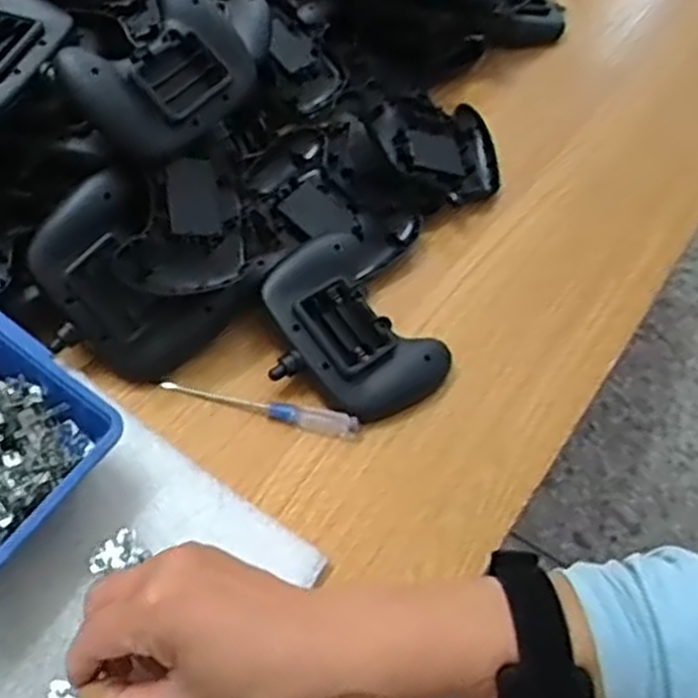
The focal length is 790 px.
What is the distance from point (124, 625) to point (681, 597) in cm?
22.0

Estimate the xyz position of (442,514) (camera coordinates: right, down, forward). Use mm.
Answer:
(49, 91, 463)

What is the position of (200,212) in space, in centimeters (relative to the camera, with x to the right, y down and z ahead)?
(-9.1, -8.4, 47.2)

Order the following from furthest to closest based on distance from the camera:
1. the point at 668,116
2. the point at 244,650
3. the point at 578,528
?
the point at 578,528
the point at 668,116
the point at 244,650

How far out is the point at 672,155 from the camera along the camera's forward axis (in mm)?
705

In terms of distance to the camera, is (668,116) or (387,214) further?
(668,116)

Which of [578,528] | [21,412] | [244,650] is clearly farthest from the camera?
[578,528]

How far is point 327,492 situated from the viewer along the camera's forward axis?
1.496ft

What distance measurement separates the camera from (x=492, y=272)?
1.917 feet

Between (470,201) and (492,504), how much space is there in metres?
0.254

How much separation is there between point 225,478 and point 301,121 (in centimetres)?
30.5

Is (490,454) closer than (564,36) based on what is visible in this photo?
Yes

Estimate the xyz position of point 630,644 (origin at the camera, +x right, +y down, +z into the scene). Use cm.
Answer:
(10.6, 11.3, 33.6)

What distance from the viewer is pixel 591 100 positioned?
2.518 ft

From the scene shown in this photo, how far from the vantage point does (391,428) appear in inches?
19.28

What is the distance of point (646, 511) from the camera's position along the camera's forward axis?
131.6 cm

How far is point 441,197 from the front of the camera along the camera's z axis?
1.950 ft

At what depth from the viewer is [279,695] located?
31.8 cm

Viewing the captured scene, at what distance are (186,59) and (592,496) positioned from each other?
1.044m

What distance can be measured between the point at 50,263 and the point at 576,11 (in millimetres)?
612

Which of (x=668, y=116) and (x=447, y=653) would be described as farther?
(x=668, y=116)

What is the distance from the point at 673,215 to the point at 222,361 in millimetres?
353

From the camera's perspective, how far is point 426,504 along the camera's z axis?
1.528 feet
